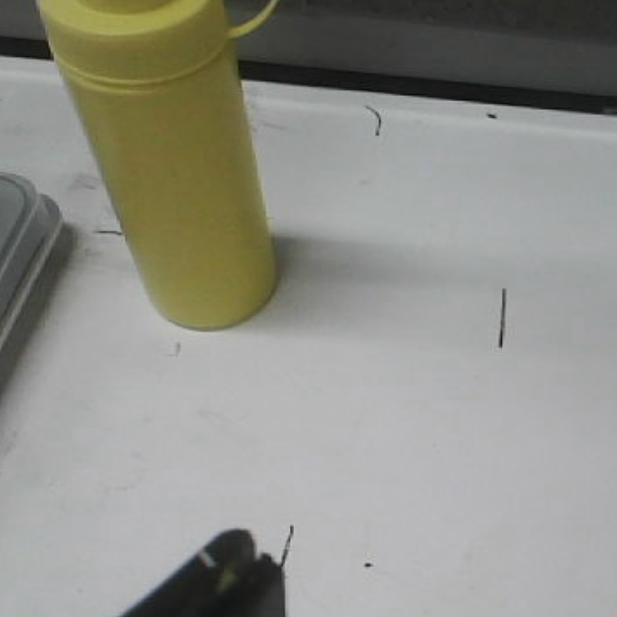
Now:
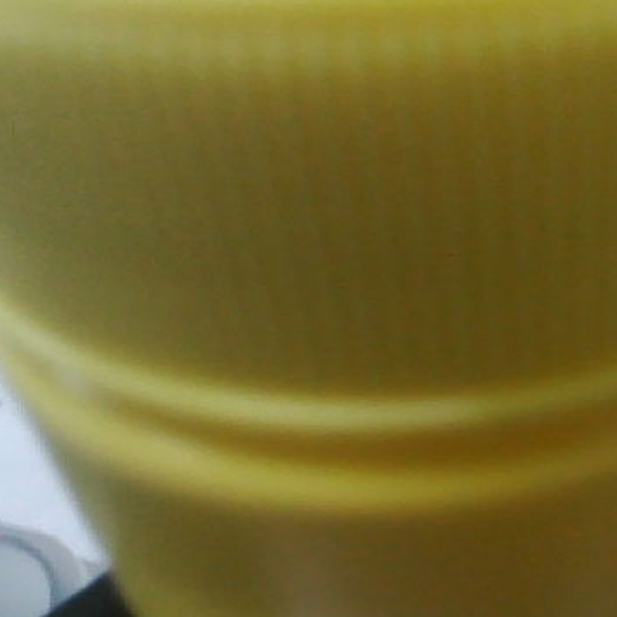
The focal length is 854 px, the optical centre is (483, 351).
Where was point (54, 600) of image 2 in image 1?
[24, 195]
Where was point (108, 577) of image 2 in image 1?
on the gripper
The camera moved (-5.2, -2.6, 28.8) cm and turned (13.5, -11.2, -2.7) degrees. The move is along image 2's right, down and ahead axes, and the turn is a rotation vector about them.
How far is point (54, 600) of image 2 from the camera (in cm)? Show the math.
Match in image 1: (24, 195)
Lens distortion: small
Corrected for the turn = (24, 195) rotated by (-13.5, 11.2, 2.7) degrees = (229, 387)
Disparity in y = 387 - 600 = -213 px
Pixels from centre = 387 - 351 = 36 px
Depth = (focal length * move down - pixels from centre * move ahead) / disparity = (854 * (-2.6) - 36 * 28.8) / (-213) = (-2220.4 - 1036.8) / (-213) = -3257.2 / (-213) = 15.3 cm
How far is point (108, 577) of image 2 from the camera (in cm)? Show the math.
Match in image 1: it moves with the camera, so can't triangulate
Depth ≈ 9.7 cm
